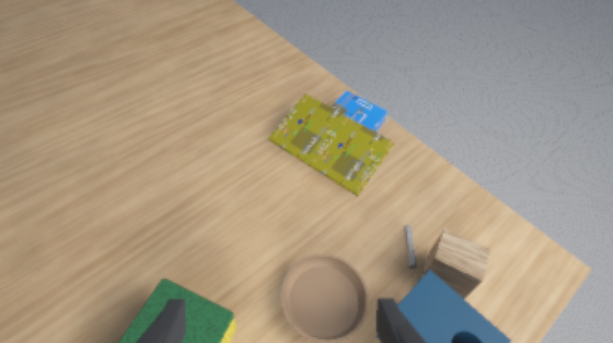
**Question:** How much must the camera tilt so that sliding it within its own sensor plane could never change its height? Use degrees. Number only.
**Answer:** 36

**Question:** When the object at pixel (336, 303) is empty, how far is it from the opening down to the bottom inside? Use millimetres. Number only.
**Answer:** 11

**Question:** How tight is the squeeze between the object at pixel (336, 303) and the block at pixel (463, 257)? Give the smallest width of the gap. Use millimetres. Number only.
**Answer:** 56

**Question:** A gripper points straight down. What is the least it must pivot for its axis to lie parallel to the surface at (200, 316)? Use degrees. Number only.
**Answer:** 90

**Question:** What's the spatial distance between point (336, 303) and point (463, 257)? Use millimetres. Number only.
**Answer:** 118

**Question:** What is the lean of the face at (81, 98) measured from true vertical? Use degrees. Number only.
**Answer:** 90

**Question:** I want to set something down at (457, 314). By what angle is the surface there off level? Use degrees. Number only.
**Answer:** 0

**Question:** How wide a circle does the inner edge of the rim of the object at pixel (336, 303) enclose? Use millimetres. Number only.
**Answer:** 73

